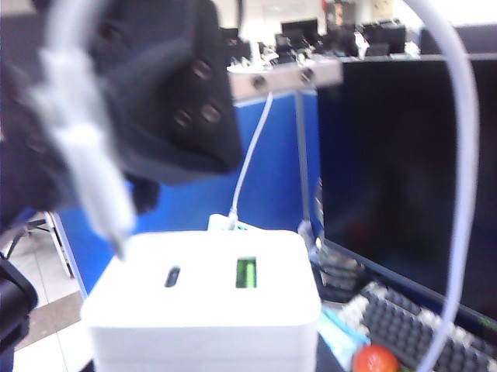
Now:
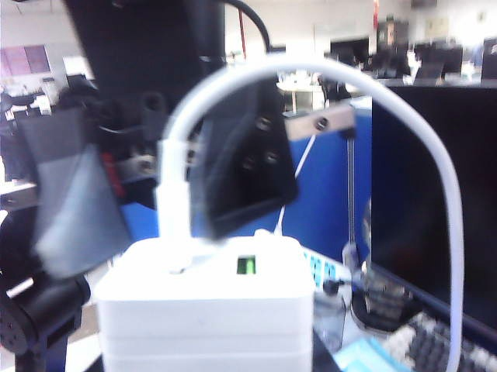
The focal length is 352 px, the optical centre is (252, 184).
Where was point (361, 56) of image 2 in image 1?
[311, 38]
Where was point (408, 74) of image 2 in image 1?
[355, 55]
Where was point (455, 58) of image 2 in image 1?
[399, 39]
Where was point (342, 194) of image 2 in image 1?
[296, 174]
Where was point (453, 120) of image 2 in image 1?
[393, 95]
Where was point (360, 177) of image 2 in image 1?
[312, 156]
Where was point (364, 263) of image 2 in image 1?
[318, 239]
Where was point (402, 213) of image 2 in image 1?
[351, 188]
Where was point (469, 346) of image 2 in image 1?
[416, 309]
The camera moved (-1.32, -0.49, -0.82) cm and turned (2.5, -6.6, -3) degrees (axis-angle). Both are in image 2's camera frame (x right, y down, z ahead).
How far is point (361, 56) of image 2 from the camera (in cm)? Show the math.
Match in image 1: (311, 38)
Lens distortion: small
With the camera's turn undone = (311, 38) rotated by (-2.5, 6.6, 3) degrees = (360, 56)
Parallax in x = 360 − 361 = -1 px, too small to triangulate
Depth ≈ 468.3 cm
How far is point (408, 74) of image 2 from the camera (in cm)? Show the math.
Match in image 1: (355, 55)
Lens distortion: small
With the camera's turn undone = (355, 55) rotated by (-2.5, 6.6, 3) degrees = (405, 74)
Parallax in x = 405 − 408 = -3 px, too small to triangulate
Depth ≈ 379.4 cm
